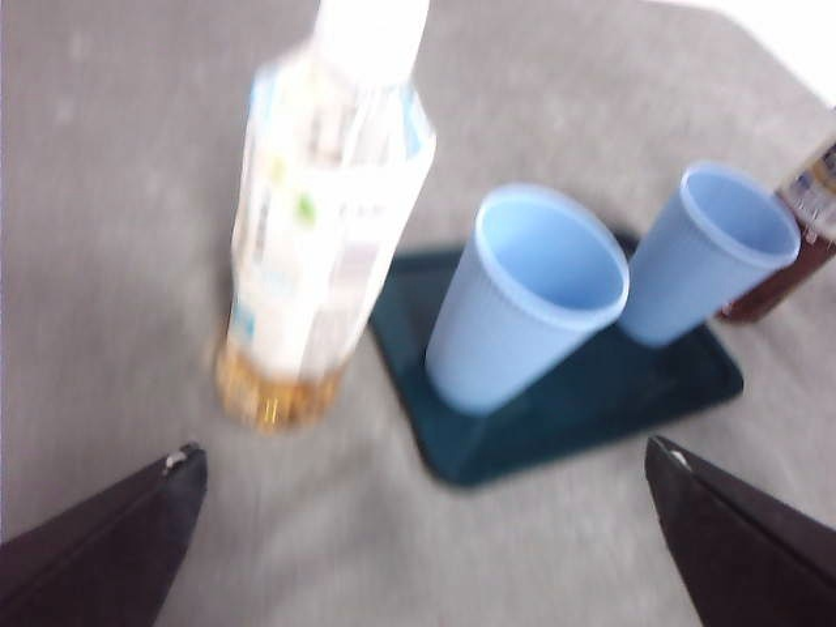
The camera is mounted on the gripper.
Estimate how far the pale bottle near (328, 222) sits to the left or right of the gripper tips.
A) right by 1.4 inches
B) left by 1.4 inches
B)
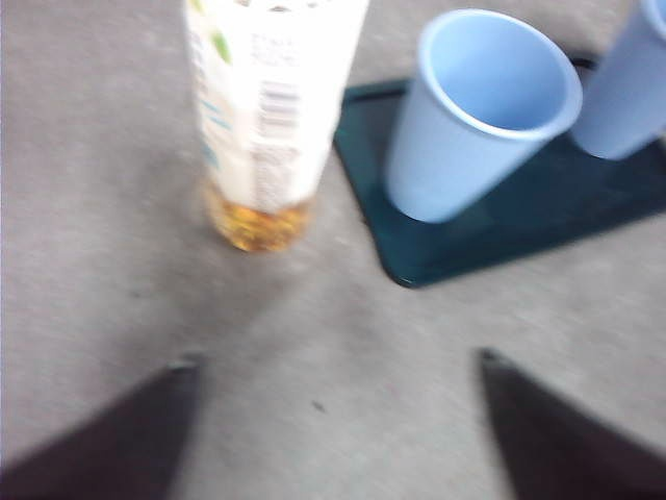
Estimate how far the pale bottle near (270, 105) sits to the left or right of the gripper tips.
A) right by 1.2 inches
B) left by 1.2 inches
B)
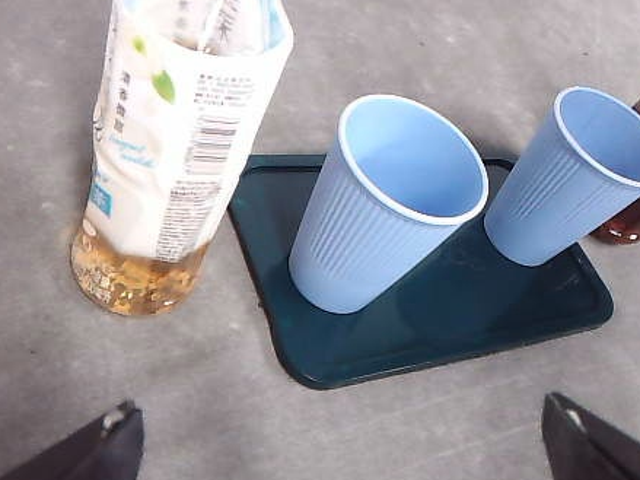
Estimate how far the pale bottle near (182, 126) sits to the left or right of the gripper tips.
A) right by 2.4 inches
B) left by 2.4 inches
B)
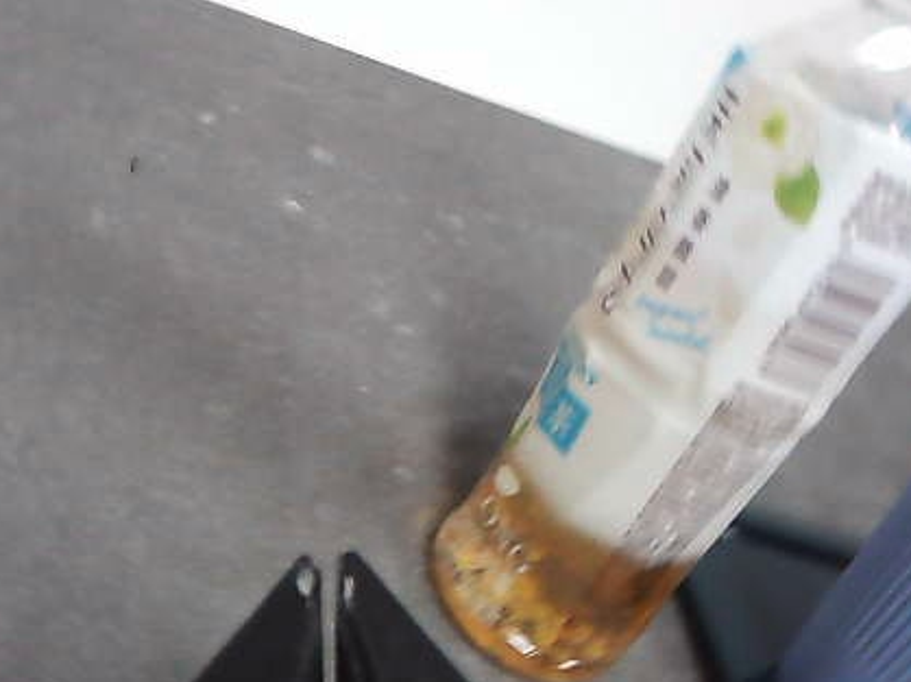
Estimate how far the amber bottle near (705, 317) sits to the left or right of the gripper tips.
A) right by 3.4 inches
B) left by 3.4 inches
A)
